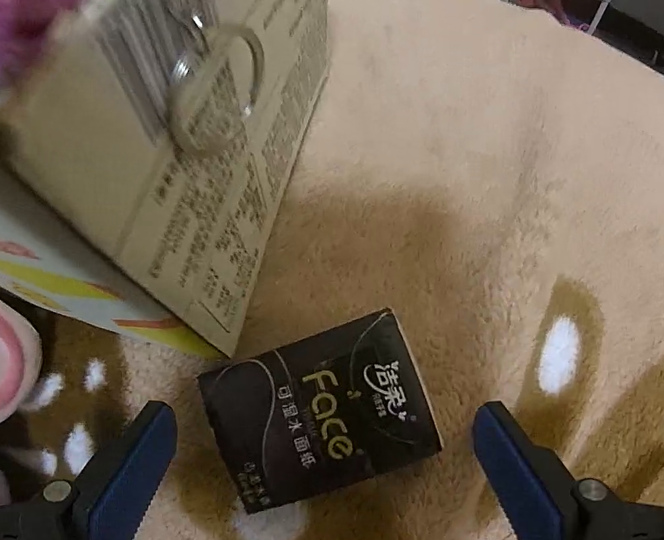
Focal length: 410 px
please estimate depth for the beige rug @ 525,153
It's about 16.5 centimetres away.

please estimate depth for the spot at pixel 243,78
It's about 8.4 centimetres away.

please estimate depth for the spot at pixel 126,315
It's about 8.9 centimetres away.

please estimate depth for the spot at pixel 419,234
It's about 15.1 centimetres away.

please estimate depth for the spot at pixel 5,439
It's about 12.4 centimetres away.

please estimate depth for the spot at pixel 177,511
It's about 11.8 centimetres away.

